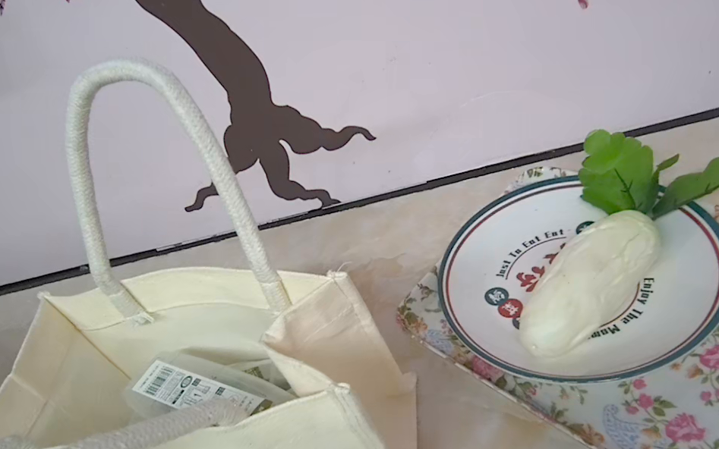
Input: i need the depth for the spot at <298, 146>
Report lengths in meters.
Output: Maybe 0.593 m.
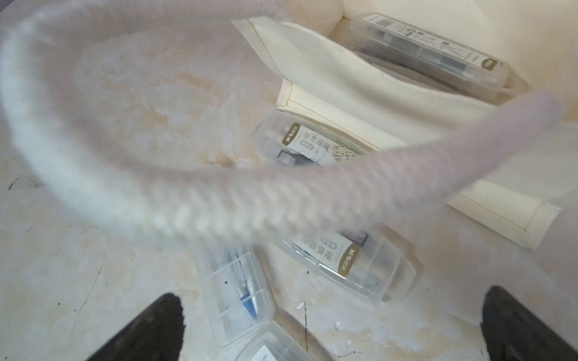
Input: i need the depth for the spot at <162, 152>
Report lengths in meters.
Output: Maybe 0.318 m.
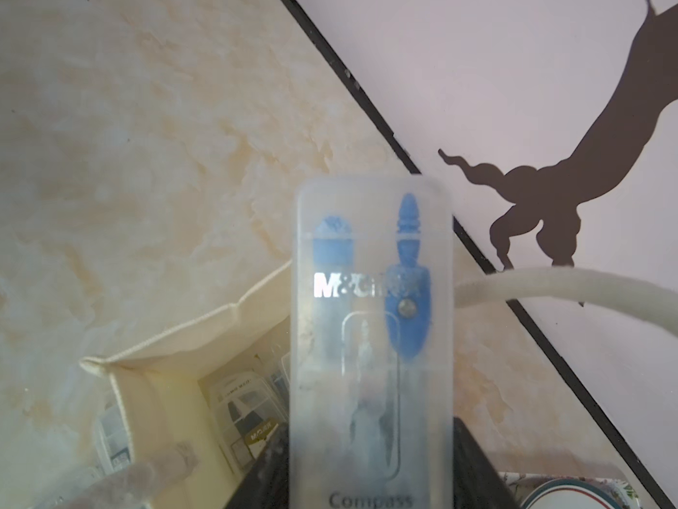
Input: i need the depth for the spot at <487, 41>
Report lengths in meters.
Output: Maybe 0.339 m.
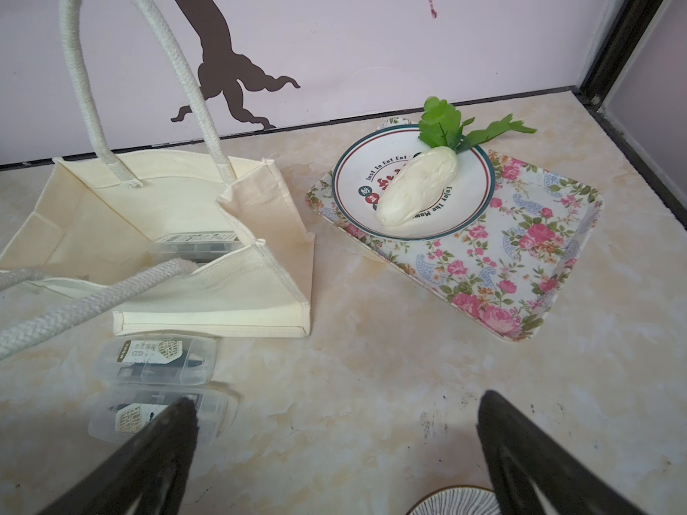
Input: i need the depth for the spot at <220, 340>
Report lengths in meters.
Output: Maybe 0.317 m.
